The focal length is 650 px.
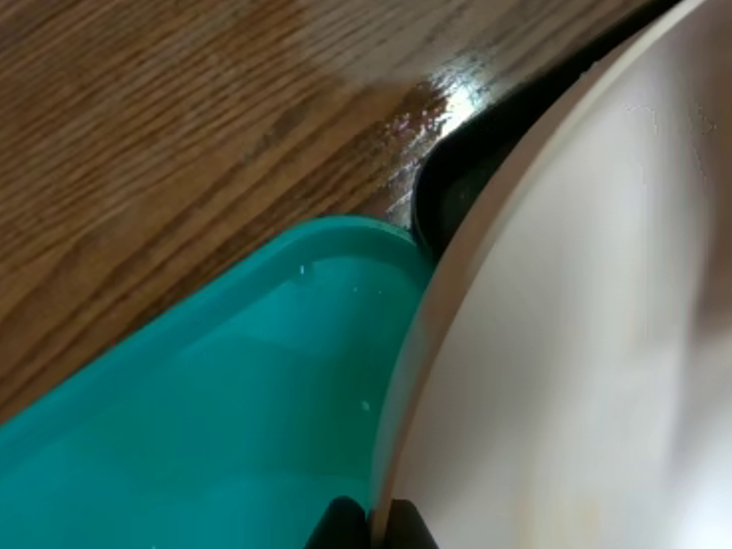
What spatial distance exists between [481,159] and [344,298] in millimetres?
76

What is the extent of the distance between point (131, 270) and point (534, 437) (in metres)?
0.207

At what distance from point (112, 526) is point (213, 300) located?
10.8 cm

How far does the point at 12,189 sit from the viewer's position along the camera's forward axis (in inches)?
10.72

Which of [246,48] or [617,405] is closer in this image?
[617,405]

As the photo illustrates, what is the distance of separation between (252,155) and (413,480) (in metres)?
0.192

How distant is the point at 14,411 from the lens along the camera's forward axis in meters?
0.275

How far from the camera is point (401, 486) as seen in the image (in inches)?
3.78

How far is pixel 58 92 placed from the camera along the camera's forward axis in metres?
0.270

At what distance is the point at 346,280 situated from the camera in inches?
10.19

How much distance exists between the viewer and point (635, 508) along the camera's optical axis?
11.5cm

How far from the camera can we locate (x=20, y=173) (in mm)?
272

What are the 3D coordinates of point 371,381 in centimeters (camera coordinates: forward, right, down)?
(25.9, 0.2, 4.3)

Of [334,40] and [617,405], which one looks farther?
[334,40]

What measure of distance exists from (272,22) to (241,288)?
0.107m

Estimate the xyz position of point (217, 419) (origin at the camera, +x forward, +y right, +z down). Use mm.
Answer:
(264, -61, 60)

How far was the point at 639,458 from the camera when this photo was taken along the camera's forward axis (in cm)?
11.4

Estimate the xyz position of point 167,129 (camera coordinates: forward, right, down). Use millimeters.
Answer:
(267, -81, -59)

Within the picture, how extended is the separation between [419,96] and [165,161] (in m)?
0.106

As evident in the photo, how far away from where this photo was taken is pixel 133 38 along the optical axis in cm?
26.7

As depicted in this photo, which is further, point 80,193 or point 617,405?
point 80,193
